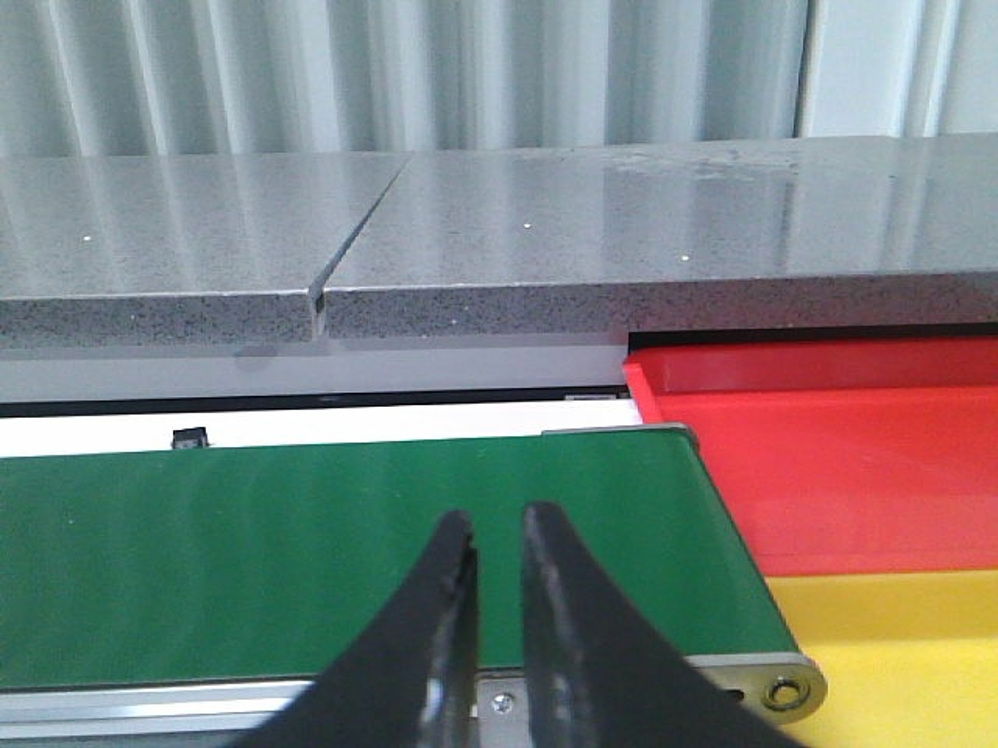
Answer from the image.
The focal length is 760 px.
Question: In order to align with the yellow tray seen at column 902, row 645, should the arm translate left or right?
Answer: right

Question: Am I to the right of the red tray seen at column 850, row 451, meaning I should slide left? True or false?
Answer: false

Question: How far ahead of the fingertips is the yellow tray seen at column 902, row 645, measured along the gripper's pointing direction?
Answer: 16.7 cm

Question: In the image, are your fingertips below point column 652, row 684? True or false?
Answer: false

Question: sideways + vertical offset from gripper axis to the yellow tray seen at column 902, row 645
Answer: 17.4 cm right, 16.3 cm down

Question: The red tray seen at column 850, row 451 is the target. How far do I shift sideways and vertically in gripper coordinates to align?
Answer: 21.9 cm right, 15.1 cm down

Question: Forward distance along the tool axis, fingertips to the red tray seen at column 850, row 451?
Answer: 32.4 cm

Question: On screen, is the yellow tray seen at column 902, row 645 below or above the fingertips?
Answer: below

